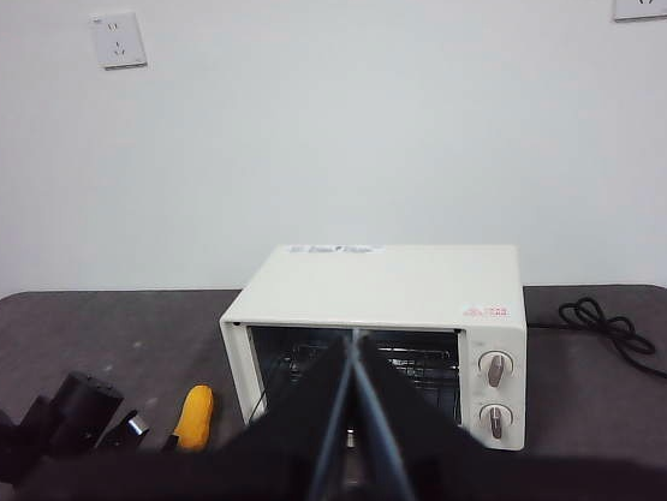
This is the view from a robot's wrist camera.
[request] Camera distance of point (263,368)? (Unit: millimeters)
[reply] 687 millimeters
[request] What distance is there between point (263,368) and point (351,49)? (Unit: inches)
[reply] 21.4 inches
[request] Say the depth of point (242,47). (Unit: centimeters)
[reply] 93.6 centimeters
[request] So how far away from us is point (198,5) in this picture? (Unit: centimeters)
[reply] 91.9 centimeters
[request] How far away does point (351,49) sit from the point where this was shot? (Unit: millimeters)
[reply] 904 millimeters
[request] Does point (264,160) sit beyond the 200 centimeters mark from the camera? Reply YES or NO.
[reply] NO
